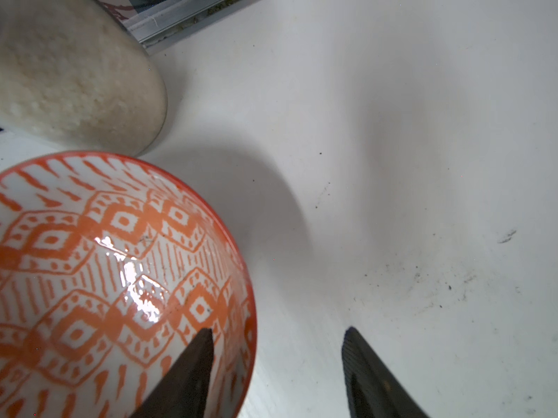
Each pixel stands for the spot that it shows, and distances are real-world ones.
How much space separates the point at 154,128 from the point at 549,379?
26.8cm

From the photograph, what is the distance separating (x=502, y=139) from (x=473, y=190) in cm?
3.4

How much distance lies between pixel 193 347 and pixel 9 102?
0.100 m

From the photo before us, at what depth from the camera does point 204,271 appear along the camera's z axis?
4.76 inches

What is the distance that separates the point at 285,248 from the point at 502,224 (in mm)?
131

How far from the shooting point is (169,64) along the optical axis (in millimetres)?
134

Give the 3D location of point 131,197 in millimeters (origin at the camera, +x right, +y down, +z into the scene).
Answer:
(-67, -5, 106)

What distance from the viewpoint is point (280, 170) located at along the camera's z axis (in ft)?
0.448

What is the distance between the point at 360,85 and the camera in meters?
0.139

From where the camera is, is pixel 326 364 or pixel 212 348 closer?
pixel 212 348

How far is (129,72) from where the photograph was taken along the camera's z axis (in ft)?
0.327

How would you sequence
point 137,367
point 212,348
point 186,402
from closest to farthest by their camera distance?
point 186,402 → point 212,348 → point 137,367

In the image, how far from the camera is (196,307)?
0.122m

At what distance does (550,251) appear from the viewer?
0.474 feet

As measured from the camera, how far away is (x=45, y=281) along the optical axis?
108 millimetres

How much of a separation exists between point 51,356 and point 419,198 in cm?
20.2

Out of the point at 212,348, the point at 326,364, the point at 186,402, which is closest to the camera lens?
the point at 186,402

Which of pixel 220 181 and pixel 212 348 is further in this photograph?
pixel 220 181

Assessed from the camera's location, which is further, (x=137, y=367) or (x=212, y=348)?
(x=137, y=367)

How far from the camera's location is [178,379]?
6.9cm

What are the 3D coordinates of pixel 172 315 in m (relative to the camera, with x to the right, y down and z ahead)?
(-0.056, 0.052, 0.124)

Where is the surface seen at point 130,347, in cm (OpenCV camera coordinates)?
(-7.6, 6.6, 12.0)

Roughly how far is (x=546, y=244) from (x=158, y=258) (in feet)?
0.740
